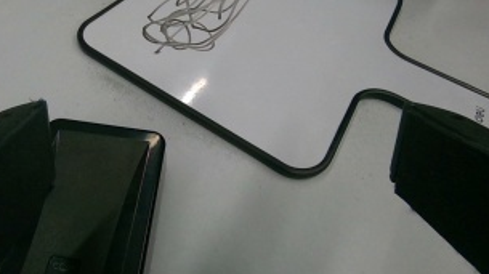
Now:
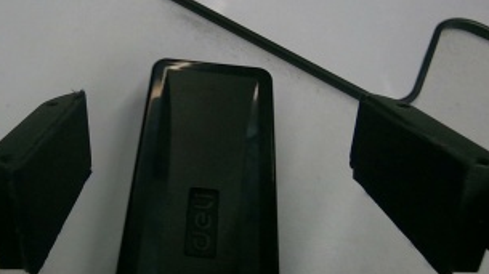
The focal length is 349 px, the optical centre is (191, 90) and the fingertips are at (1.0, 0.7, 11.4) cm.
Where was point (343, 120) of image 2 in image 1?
[250, 188]
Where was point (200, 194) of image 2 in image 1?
[60, 263]
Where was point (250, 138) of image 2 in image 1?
[128, 204]
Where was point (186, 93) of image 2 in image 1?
[72, 155]
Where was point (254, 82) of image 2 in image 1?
[145, 146]
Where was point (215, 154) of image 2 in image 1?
[86, 222]
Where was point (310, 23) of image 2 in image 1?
[229, 88]
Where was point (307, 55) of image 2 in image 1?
[221, 120]
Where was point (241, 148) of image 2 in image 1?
[116, 214]
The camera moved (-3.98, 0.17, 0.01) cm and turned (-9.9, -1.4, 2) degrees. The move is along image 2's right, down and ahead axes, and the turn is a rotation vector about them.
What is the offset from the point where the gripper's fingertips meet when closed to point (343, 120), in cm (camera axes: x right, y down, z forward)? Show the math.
Match in image 1: (250, 188)
Lens distortion: small
Without the rotation = (250, 188) rotated by (9.9, 1.4, -2) degrees = (259, 123)
Parallax in x = 259 − 343 = -84 px
Pixels from centre = 259 − 191 = 68 px
Depth = (focal length × move right − pixels from centre × move ahead) / parallax = (349 × (-3.98) − 68 × 0.01) / (-84) = (-1389.02 − 0.68) / (-84) = -1389.7 / (-84) = 16.5 cm
Right of the camera = (x − centre x) × depth / focal length = (343 − 191) × 16.5 / 349 = 7.2 cm
Down from the camera = (y − centre y) × depth / focal length = (120 − 90) × 16.5 / 349 = 1.4 cm
Offset = (right, down, depth) − fingertips = (7.2, 1.4, 16.5) − (1.0, 0.7, 11.4) = (6.2, 0.7, 5.1) cm
If I closed now, would that point be between the fingertips? no
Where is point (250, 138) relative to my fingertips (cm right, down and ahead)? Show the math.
Match in image 1: (128, 204)
Lens distortion: small
Without the rotation = (128, 204) rotated by (9.9, 1.4, -2) degrees = (142, 142)
Parallax in x = 142 − 250 = -108 px
Pixels from centre = 142 − 191 = -49 px
Depth = (focal length × move right − pixels from centre × move ahead) / parallax = (349 × (-3.98) − (-49) × 0.01) / (-108) = (-1389.02 − (-0.49)) / (-108) = -1388.53 / (-108) = 12.9 cm
Right of the camera = (x − centre x) × depth / focal length = (250 − 191) × 12.9 / 349 = 2.2 cm
Down from the camera = (y − centre y) × depth / focal length = (138 − 90) × 12.9 / 349 = 1.8 cm
Offset = (right, down, depth) − fingertips = (2.2, 1.8, 12.9) − (1.0, 0.7, 11.4) = (1.2, 1.1, 1.5) cm
If I closed now, would that point be between the fingertips? maybe
